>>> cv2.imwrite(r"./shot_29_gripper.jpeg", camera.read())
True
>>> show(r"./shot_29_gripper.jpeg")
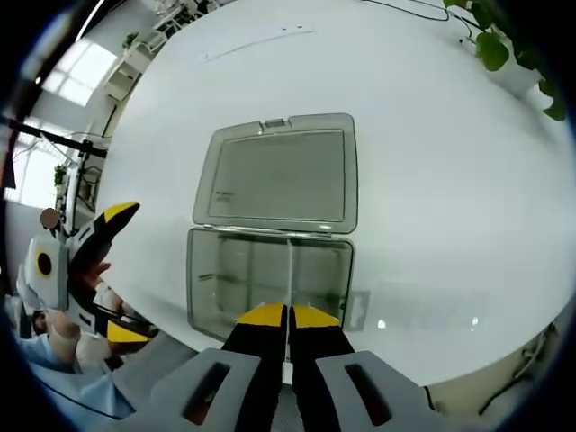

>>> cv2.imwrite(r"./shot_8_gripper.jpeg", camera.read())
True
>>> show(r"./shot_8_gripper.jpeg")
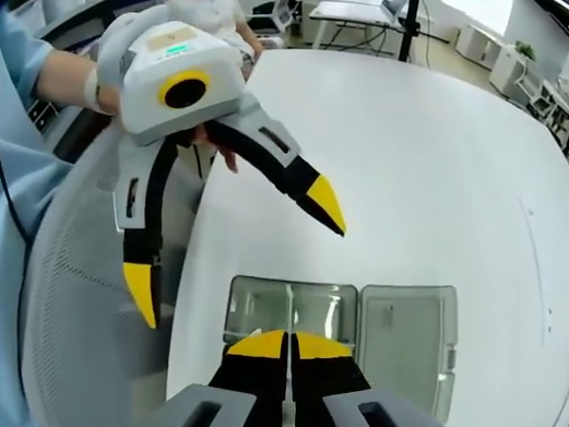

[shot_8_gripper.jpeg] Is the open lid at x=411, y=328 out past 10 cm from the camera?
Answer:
Yes
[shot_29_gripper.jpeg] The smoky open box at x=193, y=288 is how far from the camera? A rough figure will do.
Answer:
From where the picture was taken, the smoky open box at x=193, y=288 is about 18 cm away.
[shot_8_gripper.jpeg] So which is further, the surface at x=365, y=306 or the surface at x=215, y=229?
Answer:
Given the surface at x=365, y=306 and the surface at x=215, y=229, the farther one from the lens is the surface at x=215, y=229.
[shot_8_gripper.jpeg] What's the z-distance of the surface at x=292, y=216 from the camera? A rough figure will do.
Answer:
The surface at x=292, y=216 has a depth from the camera of 28 cm.
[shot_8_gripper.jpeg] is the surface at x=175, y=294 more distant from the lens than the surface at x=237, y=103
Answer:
Yes
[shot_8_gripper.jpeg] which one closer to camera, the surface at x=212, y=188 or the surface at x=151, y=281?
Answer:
Checking the surface at x=212, y=188 against the surface at x=151, y=281, the one with less depth is the surface at x=151, y=281.
